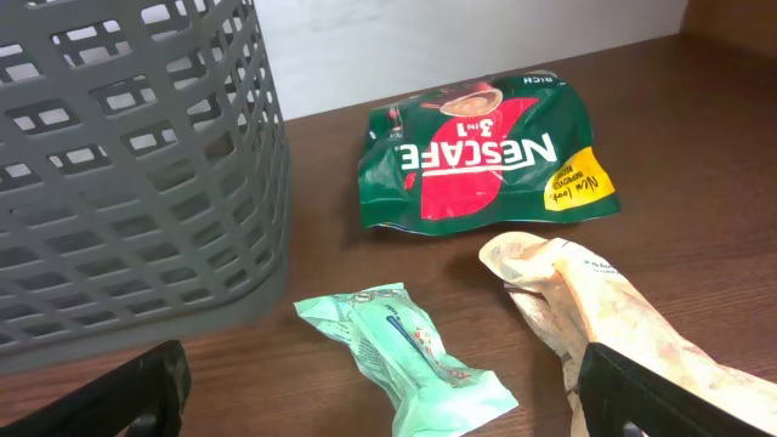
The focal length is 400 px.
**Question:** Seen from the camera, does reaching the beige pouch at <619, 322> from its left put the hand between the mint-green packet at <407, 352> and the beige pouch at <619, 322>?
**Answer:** yes

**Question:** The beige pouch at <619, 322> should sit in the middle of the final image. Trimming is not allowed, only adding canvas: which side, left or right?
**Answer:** right

